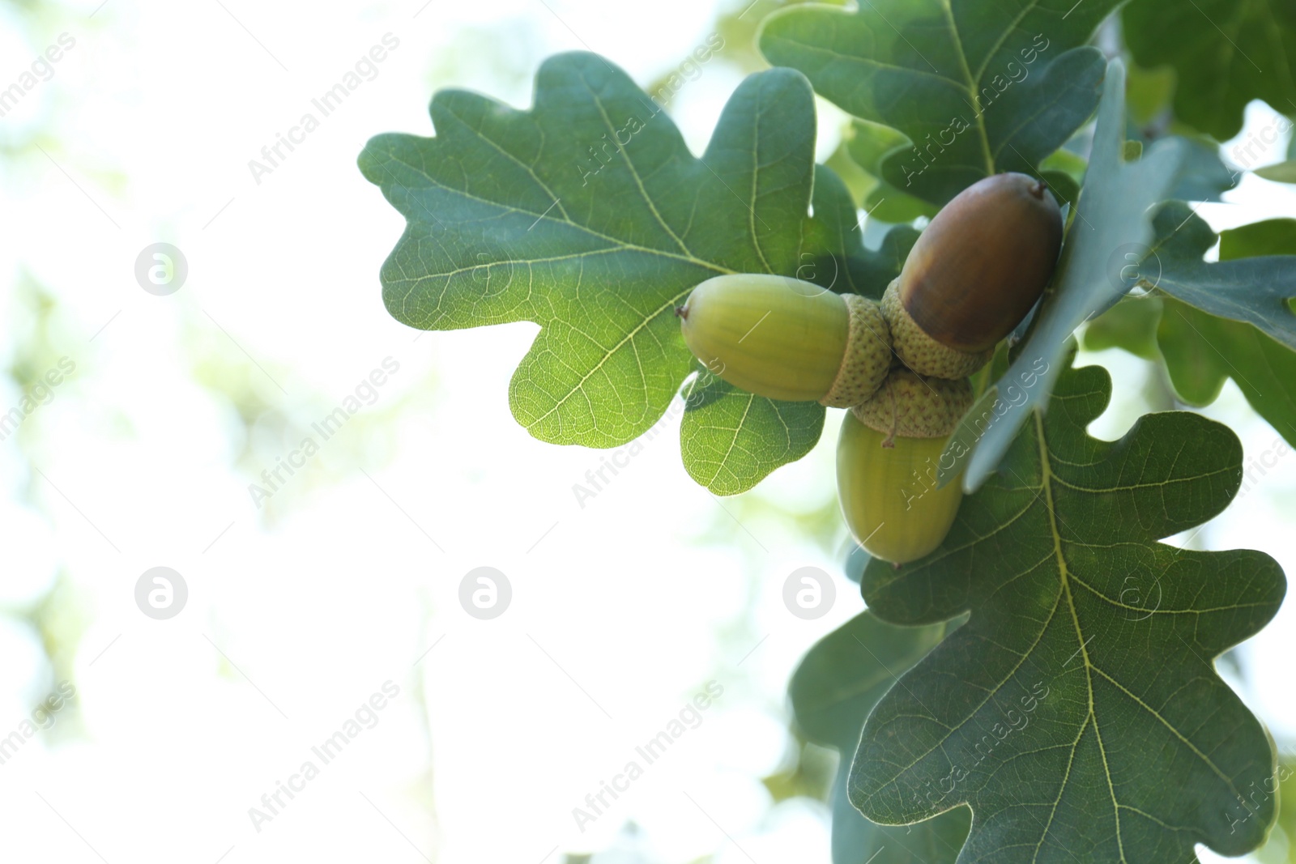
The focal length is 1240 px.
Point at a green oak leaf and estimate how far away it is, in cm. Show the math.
Position in the image: (593, 232)
Endpoints: (382, 267), (807, 209)
Apparent size = √((807 − 382)² + (267 − 209)²) = 429 px
Physical size ≈ 6.7 cm
Depth = focal length × physical size ÷ apparent size = 1240 × 6.7 ÷ 429 = 19.4 cm
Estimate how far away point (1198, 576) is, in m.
0.180
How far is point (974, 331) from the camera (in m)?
0.166
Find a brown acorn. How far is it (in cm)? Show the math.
Position in the image: (974, 274)
Endpoints: (909, 365), (1041, 181)
Apparent size = √((1041 − 909)² + (365 − 181)²) = 226 px
Physical size ≈ 3.0 cm
Depth = focal length × physical size ÷ apparent size = 1240 × 3.0 ÷ 226 = 16.5 cm
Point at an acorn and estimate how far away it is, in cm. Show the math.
Position in the image: (787, 338)
Endpoints: (675, 310), (891, 362)
Apparent size = √((891 − 675)² + (362 − 310)²) = 222 px
Physical size ≈ 3.1 cm
Depth = focal length × physical size ÷ apparent size = 1240 × 3.1 ÷ 222 = 17.3 cm
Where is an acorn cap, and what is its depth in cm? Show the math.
Position in the image: (915, 406)
Endpoints: (854, 414), (971, 399)
Apparent size = √((971 − 854)² + (414 − 399)²) = 118 px
Physical size ≈ 1.7 cm
Depth = focal length × physical size ÷ apparent size = 1240 × 1.7 ÷ 118 = 17.9 cm
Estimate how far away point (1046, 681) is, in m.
0.188
